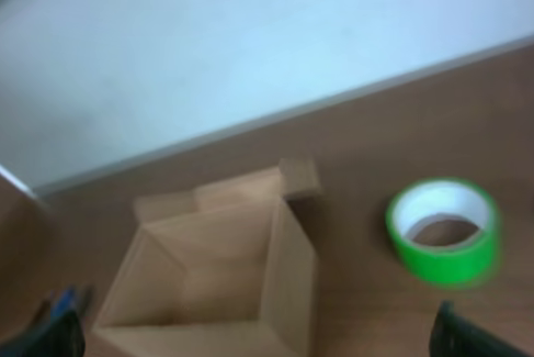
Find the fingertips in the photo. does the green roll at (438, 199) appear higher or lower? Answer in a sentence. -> The green roll at (438, 199) is higher in the photo.
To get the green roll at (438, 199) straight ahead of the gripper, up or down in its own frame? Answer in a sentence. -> Shift down.
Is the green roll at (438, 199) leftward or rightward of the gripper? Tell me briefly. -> Right.
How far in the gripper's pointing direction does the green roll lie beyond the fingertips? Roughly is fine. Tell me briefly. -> Estimated 0.25 meters.
